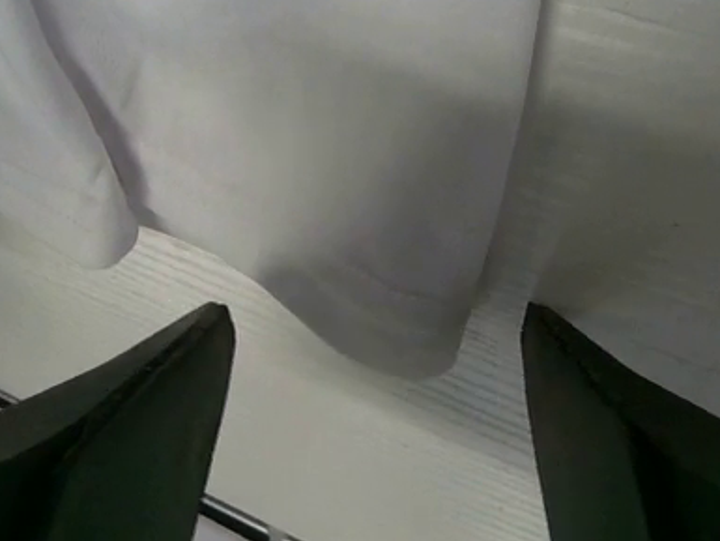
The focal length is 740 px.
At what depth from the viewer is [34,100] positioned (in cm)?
18.0

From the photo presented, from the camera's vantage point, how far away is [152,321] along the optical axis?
222 mm

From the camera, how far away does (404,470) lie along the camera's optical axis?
0.210m

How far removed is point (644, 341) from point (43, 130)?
14.9 centimetres

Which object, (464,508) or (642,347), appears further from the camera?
(464,508)

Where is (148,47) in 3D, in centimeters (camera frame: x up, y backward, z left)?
(4.6, -15.2, 4.3)

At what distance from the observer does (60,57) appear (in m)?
0.166

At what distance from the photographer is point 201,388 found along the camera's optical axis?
0.129 meters

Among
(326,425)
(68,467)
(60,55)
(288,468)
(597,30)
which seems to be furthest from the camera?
(288,468)

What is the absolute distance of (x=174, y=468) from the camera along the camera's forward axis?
115 mm

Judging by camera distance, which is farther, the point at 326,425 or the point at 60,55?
the point at 326,425

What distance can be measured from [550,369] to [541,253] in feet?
0.083

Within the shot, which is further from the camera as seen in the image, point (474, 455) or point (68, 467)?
point (474, 455)

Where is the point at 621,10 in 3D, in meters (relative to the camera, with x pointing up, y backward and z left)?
(0.038, -0.102, -0.038)

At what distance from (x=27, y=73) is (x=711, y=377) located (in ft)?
0.542

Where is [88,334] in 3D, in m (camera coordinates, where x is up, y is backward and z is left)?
(-0.021, -0.247, 0.088)

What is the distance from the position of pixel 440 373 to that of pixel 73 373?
0.512 ft

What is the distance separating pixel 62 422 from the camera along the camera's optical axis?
8.7 centimetres

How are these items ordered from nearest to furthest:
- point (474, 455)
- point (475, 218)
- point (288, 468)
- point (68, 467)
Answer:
point (68, 467), point (475, 218), point (474, 455), point (288, 468)

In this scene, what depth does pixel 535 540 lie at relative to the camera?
0.201m

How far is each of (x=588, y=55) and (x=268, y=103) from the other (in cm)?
6.5

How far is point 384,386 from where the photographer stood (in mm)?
189

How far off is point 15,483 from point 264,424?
16.3 centimetres
